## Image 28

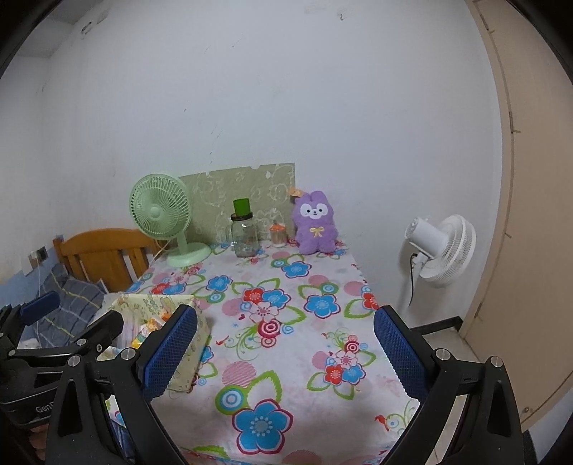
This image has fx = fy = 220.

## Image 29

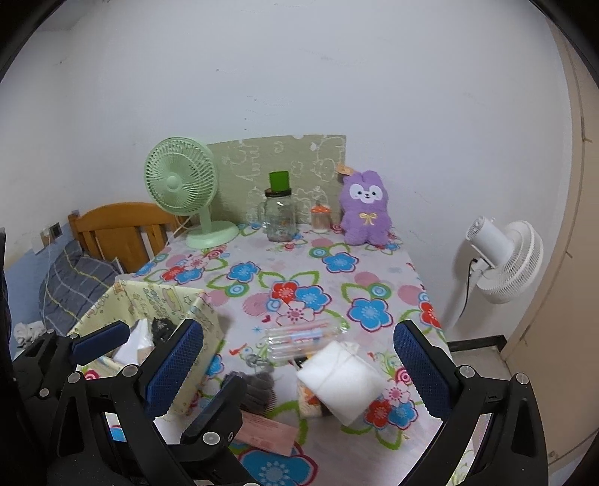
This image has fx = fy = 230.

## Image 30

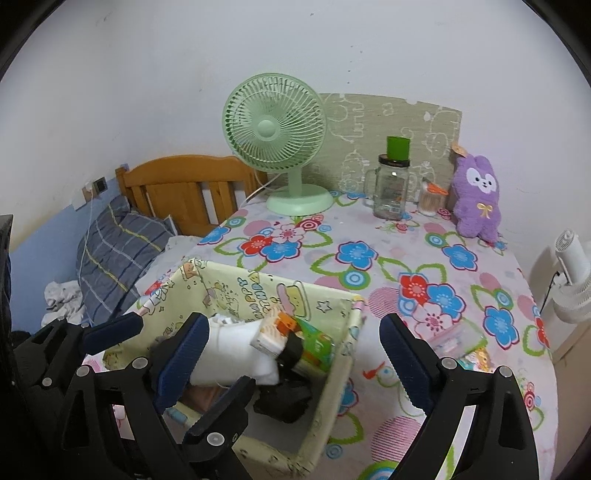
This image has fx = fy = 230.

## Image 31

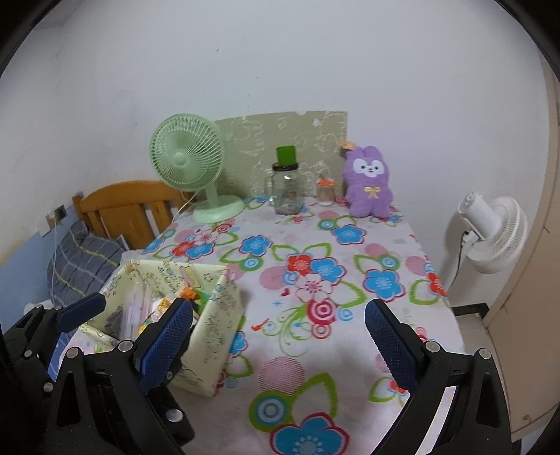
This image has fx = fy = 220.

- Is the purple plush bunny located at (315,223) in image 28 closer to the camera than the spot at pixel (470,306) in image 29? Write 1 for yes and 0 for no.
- 1
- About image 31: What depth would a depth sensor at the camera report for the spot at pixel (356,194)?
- 54.6 centimetres.
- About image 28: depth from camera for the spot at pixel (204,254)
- 74.7 centimetres.
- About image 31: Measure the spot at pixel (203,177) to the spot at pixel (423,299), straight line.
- 56.2 centimetres.
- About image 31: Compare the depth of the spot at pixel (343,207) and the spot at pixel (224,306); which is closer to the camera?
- The spot at pixel (224,306).
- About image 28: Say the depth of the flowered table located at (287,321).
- 43.6 centimetres.
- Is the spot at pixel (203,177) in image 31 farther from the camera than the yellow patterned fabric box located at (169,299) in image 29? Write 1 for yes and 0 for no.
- 1
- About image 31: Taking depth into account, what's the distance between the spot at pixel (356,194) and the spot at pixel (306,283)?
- 30.9 centimetres.
